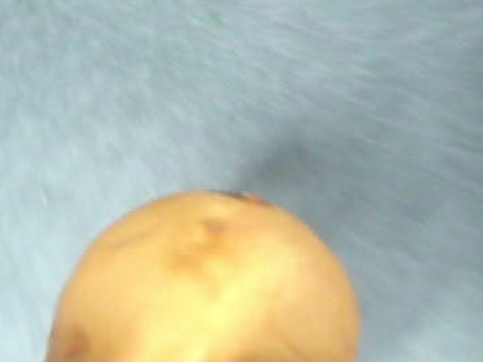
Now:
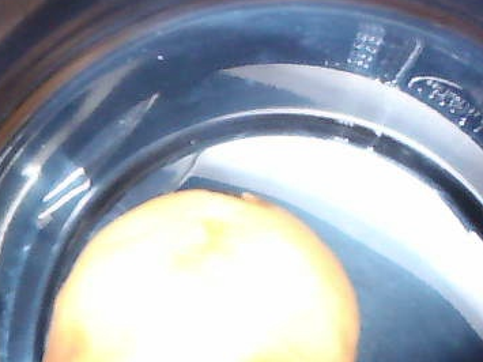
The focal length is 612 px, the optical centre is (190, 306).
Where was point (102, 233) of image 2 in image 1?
moved
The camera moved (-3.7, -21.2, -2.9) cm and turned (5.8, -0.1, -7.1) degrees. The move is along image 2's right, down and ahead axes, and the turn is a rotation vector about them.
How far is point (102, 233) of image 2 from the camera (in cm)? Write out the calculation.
In image 1: it moved, so can't triangulate
Depth by eye: about 10.1 cm
